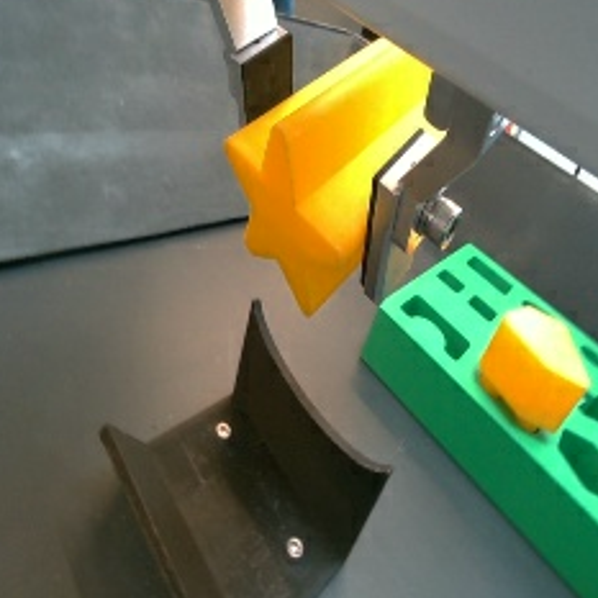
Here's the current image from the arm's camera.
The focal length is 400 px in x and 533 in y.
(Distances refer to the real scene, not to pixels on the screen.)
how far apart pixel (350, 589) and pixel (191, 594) 10.5 cm
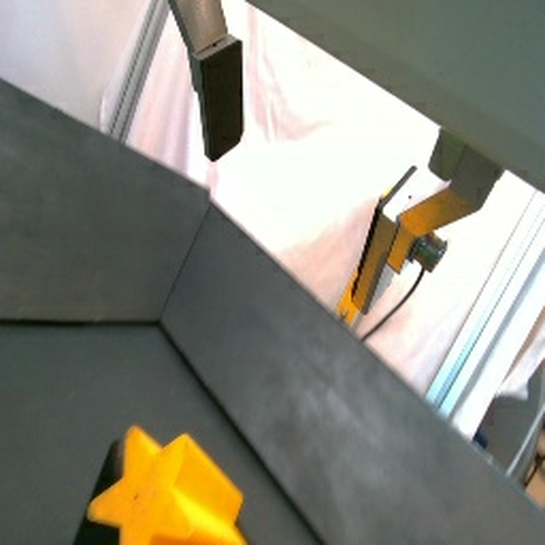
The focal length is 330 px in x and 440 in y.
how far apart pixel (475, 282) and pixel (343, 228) 22.3 cm
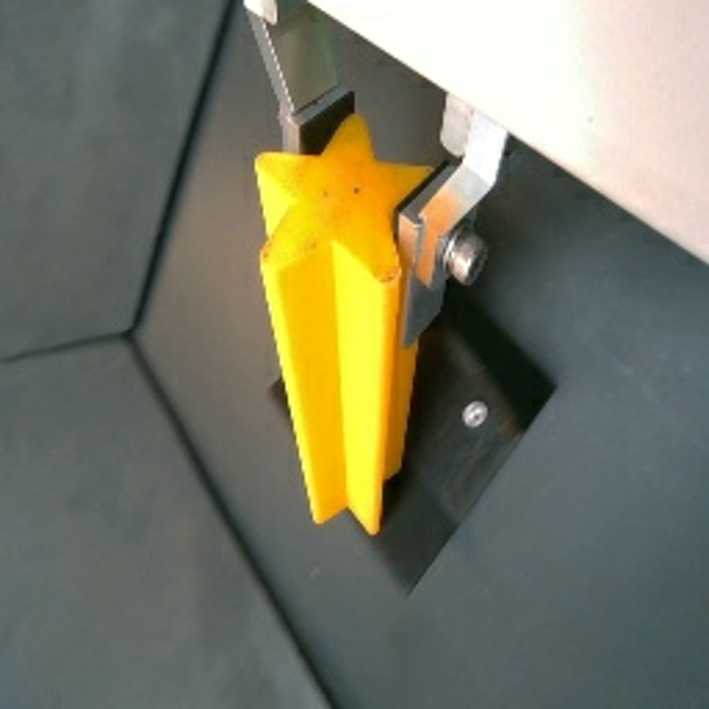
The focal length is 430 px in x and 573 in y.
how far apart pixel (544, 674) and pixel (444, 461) 9.6 cm
